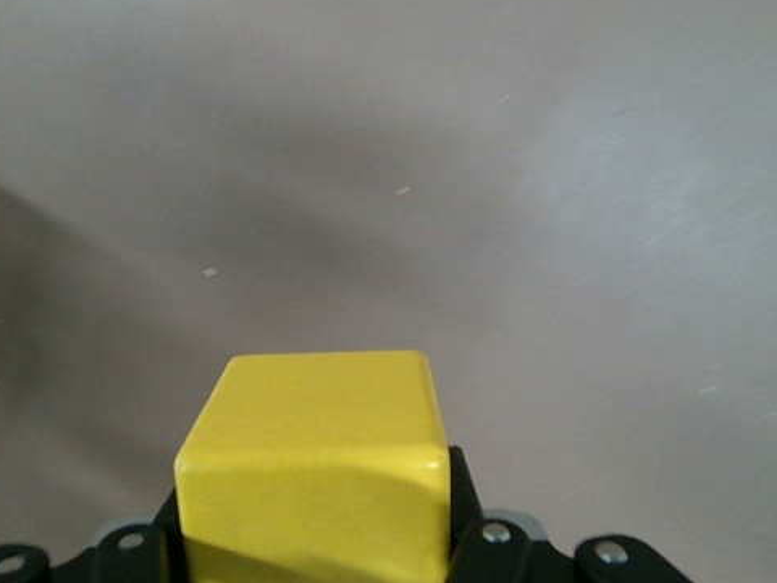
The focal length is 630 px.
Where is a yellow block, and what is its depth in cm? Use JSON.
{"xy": [314, 456], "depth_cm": 11.8}
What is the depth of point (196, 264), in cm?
40.1
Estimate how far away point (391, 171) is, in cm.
37.2
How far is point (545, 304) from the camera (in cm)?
37.1
